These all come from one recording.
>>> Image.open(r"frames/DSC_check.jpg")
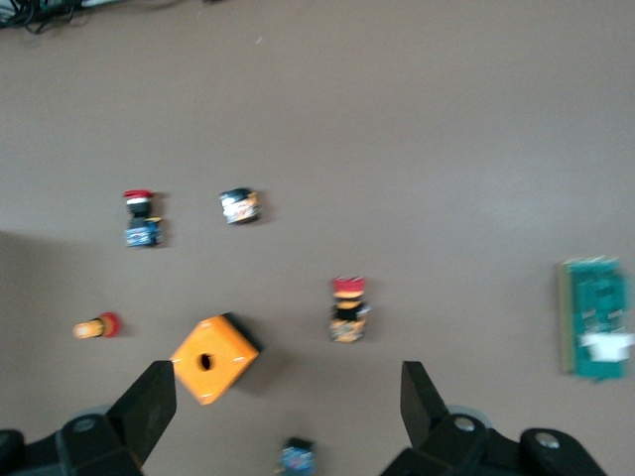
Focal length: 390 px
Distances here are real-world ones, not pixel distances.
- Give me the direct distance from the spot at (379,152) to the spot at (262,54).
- 8.4 inches
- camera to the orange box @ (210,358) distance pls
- 18.5 inches
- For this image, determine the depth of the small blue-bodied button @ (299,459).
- 18.2 inches
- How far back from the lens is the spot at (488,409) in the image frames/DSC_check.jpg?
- 17.2 inches
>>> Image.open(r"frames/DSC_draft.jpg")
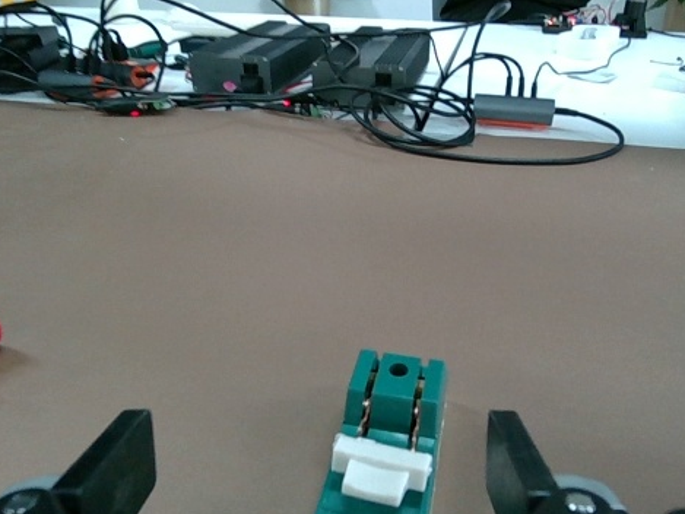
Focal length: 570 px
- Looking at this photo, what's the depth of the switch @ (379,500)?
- 8.3 inches
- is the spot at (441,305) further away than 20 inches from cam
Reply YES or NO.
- NO
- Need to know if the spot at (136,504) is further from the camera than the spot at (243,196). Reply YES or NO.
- NO
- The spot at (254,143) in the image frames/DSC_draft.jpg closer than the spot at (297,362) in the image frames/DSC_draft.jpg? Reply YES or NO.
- NO
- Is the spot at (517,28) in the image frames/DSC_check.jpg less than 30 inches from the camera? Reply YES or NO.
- YES
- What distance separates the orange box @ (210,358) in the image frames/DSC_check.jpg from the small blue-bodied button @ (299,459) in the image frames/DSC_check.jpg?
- 6.4 inches
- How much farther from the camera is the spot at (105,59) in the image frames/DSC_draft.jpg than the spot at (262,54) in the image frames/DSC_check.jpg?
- 12.3 inches
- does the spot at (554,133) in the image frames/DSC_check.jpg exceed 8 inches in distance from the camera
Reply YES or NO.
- YES
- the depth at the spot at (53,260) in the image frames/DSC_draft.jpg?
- 17.2 inches
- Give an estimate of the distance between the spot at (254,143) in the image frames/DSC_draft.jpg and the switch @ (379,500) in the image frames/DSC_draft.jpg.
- 18.8 inches
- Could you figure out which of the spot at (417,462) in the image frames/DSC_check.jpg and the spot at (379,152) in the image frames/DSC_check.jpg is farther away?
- the spot at (379,152) in the image frames/DSC_check.jpg
